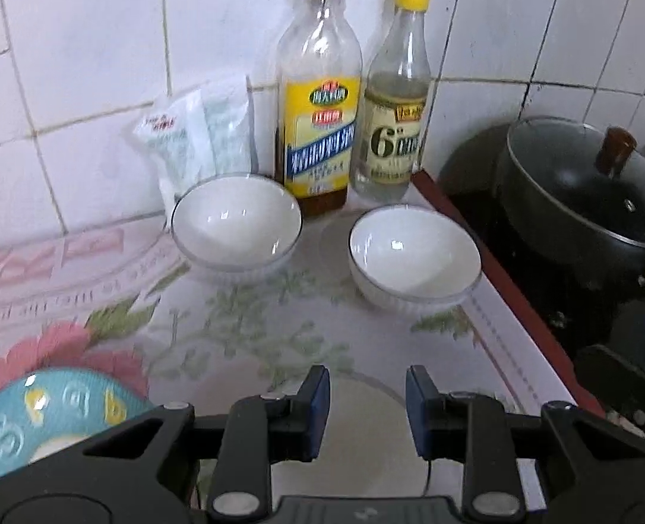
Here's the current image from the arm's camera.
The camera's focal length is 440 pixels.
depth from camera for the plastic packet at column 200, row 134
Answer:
0.410 m
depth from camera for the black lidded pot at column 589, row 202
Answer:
0.398 m
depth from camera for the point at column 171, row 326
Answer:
0.382 m
